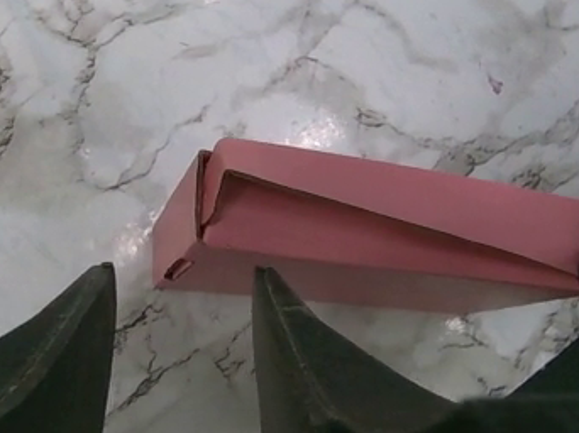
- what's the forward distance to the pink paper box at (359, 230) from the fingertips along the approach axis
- 2.7 cm
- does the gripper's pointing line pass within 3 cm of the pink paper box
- no
